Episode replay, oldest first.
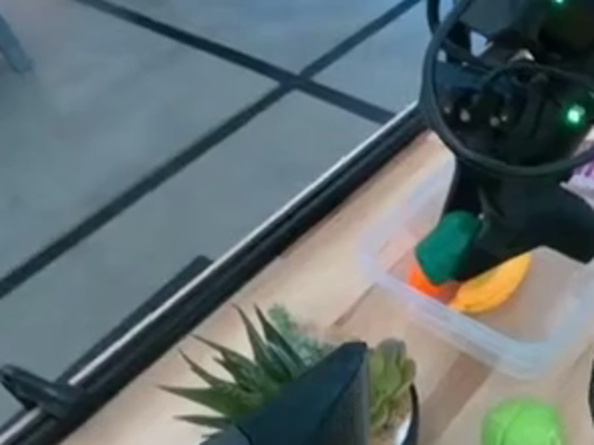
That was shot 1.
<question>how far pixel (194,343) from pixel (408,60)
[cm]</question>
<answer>202 centimeters</answer>
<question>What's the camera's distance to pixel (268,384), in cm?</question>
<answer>38 centimeters</answer>
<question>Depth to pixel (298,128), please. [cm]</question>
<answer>223 centimeters</answer>
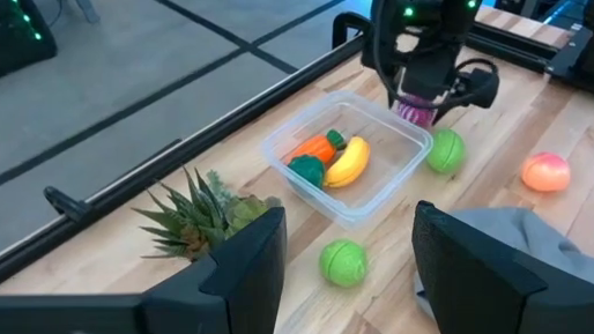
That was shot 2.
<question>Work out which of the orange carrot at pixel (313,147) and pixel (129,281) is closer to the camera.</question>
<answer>pixel (129,281)</answer>
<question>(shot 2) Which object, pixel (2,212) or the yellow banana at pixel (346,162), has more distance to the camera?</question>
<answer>pixel (2,212)</answer>
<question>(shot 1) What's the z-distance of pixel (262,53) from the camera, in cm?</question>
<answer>265 centimeters</answer>
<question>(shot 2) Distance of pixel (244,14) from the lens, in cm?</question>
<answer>266 centimeters</answer>
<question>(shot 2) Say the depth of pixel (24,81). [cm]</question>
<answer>223 centimeters</answer>
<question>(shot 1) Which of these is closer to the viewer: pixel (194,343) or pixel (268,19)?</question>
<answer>pixel (194,343)</answer>
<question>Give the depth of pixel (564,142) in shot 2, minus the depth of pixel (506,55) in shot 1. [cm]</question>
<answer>16 centimeters</answer>
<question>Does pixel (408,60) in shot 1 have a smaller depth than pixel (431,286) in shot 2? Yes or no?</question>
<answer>no</answer>
